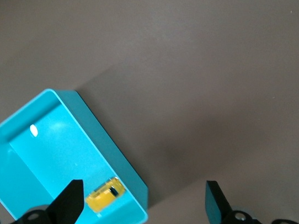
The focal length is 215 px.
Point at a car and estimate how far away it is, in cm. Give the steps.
Position in the image: (105, 194)
Opposite edges: (99, 187), (111, 203)
Size in pixels = √((111 − 99)² + (203 − 187)²) = 20 px
True size ≈ 4.7 cm
Distance = focal length × true size / size in pixels = 215 × 4.7 / 20 = 50.5 cm
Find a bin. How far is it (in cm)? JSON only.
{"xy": [110, 149], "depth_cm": 46.3}
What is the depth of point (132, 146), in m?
0.51
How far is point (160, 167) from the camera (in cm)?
51.3
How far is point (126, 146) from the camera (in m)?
0.51
